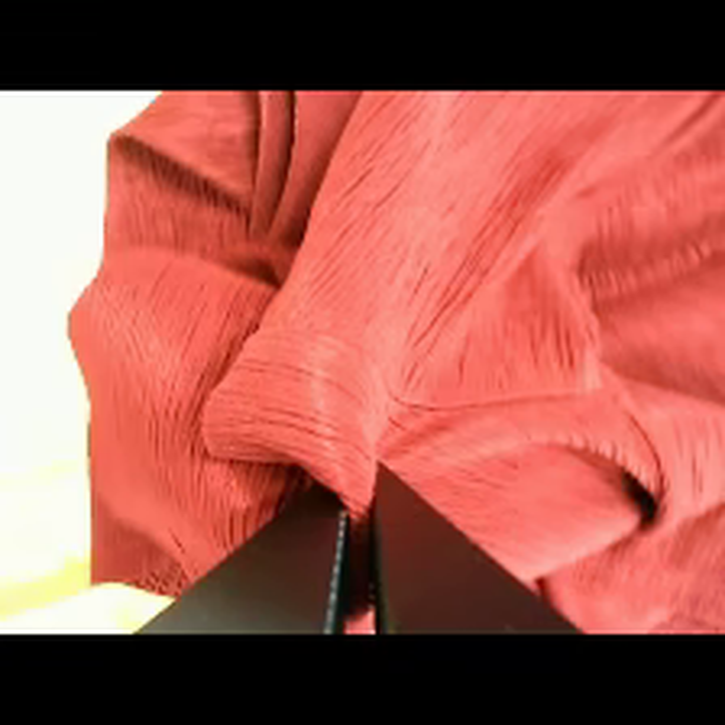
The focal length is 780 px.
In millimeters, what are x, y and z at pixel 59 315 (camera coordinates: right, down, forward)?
(-92, -20, 258)

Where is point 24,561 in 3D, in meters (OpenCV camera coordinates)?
(-0.113, 0.067, 0.280)

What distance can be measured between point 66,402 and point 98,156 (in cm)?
8.4

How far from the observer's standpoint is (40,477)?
0.898ft

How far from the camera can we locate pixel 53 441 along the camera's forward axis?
272mm

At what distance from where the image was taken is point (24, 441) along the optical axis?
26.9cm

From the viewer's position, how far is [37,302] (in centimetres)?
25.5

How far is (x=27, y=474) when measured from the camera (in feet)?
0.894

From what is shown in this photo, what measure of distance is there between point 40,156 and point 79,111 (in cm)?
1.9

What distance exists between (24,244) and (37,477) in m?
0.082

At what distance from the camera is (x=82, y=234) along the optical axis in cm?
25.1

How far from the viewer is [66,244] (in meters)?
0.251

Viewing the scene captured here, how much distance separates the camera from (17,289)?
25.2 centimetres

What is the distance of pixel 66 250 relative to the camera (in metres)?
0.252

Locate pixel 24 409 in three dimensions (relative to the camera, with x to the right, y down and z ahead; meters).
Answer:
(-0.107, 0.012, 0.266)
